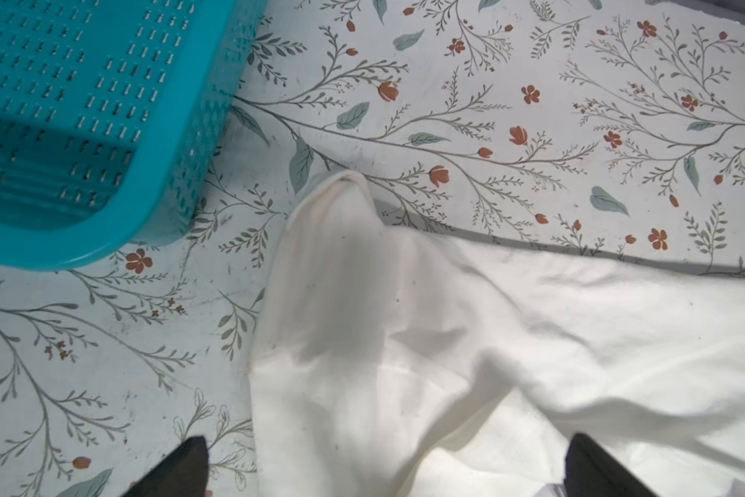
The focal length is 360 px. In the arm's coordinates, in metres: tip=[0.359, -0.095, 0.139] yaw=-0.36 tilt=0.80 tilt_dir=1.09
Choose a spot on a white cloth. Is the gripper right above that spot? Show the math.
White cloth: at (440, 353)
Spot straight below the gripper: (357, 421)
Error right in the picture ~ 0.051 m
Error up in the picture ~ 0.033 m
Picture right, in the arm's axes = (cos(yaw), sin(yaw)) = (cos(-0.36), sin(-0.36)) = (0.936, -0.352)
Picture up, in the arm's axes = (-sin(yaw), cos(yaw)) = (0.352, 0.936)
Move = error right * picture right + error up * picture up = 0.051 * (0.936, -0.352) + 0.033 * (0.352, 0.936) = (0.059, 0.013) m
New position = tip + move = (0.359, -0.095) + (0.059, 0.013) = (0.418, -0.082) m
Distance to move = sqrt(0.059**2 + 0.013**2) = 0.060 m
Lined up (within 0.02 m)? 0.060 >= 0.02, so no
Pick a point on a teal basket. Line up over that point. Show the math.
Teal basket: at (60, 45)
Spot straight below the gripper: (357, 421)
Error right in the picture ~ -0.206 m
Error up in the picture ~ 0.224 m
Picture right, in the arm's axes = (cos(yaw), sin(yaw)) = (cos(-0.36), sin(-0.36)) = (0.936, -0.352)
Picture up, in the arm's axes = (-sin(yaw), cos(yaw)) = (0.352, 0.936)
Move = error right * picture right + error up * picture up = -0.206 * (0.936, -0.352) + 0.224 * (0.352, 0.936) = (-0.114, 0.282) m
New position = tip + move = (0.359, -0.095) + (-0.114, 0.282) = (0.245, 0.187) m
Distance to move = sqrt((-0.114)**2 + 0.282**2) = 0.304 m
Lined up already (within 0.02 m)? 0.304 >= 0.02, so no
